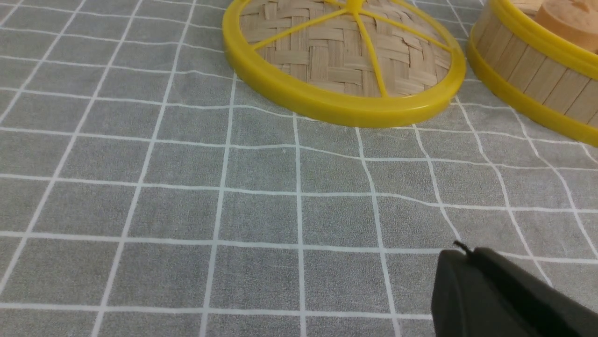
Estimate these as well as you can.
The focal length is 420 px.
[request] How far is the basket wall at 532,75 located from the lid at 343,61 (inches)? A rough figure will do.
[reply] 6
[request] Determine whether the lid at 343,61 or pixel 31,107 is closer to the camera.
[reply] pixel 31,107
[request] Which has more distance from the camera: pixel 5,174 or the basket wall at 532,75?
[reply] basket wall at 532,75
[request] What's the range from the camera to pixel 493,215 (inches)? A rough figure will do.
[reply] 11
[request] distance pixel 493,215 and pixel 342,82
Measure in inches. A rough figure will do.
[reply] 6
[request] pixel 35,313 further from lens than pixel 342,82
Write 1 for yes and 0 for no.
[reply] 0
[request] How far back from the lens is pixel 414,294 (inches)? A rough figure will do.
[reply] 9
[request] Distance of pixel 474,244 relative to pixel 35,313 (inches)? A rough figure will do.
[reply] 9
